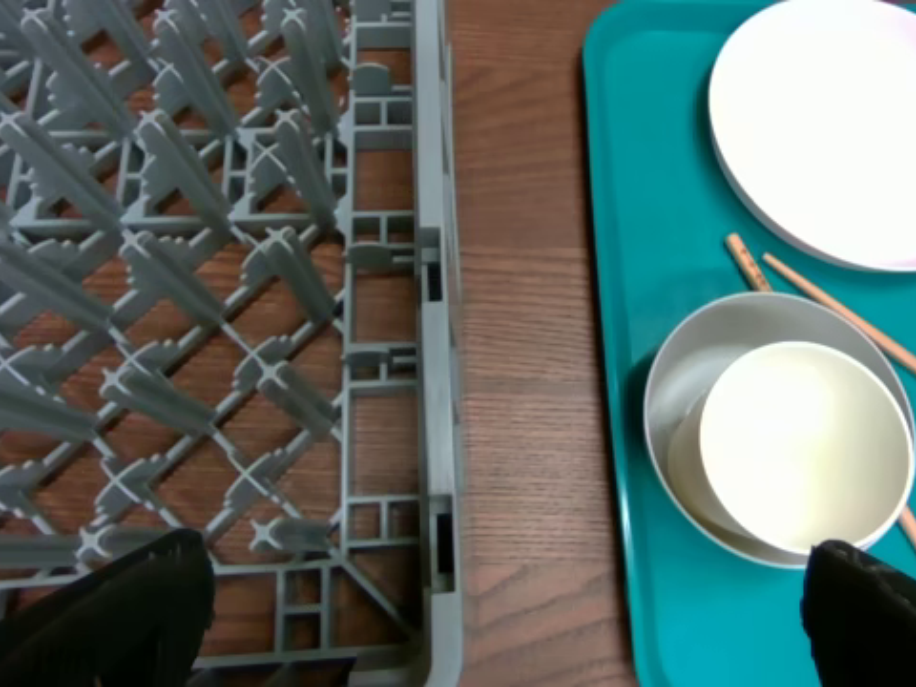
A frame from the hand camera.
> State the lateral offset of the plate located at (863, 123) with respect to the gripper tips. (Unit: mm) Answer in JSON. Use signs: + is left.
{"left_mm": -213}
> Tell me the up/down offset of the plate located at (863, 123) relative to the end effector's line of sight in the wrist image. (Unit: mm) Answer in JSON. Count down as positive.
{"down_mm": -29}
> What side-to-side motion aligns the claw with the teal tray located at (624, 228) in mm? Answer in JSON. Use signs: + is left.
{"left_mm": -63}
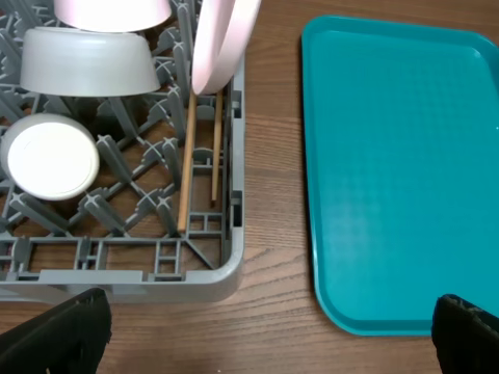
> State the lateral offset of the chopsticks located at (187, 166) with respect to the gripper tips. (Unit: mm) Answer in JSON. Use signs: + is left.
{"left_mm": 83}
